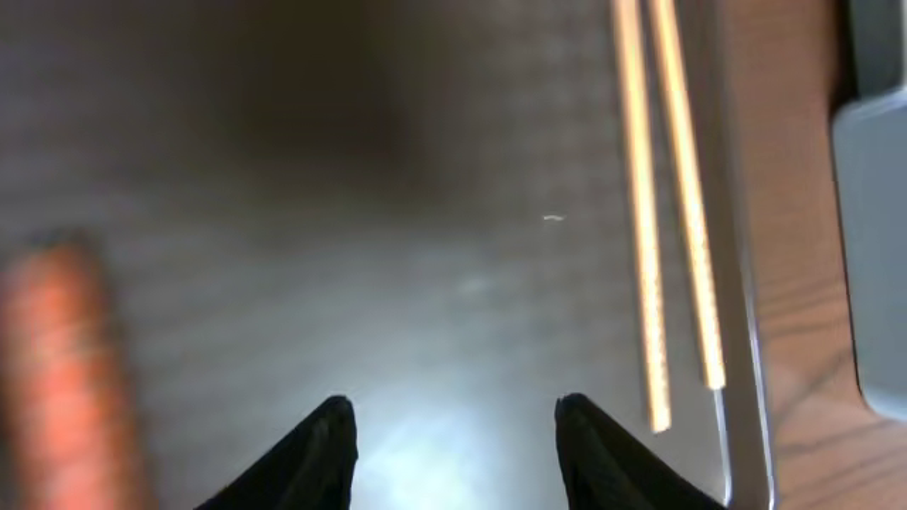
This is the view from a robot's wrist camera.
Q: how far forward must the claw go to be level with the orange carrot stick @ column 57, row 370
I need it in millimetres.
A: About 52 millimetres.
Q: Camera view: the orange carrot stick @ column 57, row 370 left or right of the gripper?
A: Looks like left.
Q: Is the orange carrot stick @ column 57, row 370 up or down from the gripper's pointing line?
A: Shift down.
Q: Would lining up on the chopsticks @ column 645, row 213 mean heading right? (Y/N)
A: Y.
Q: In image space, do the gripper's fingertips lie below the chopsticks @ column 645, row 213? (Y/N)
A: Y.
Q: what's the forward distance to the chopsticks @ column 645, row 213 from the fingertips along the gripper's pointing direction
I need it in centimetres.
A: 11.9 centimetres more.
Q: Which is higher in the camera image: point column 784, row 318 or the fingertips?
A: In the camera image, point column 784, row 318 appears higher than the fingertips.
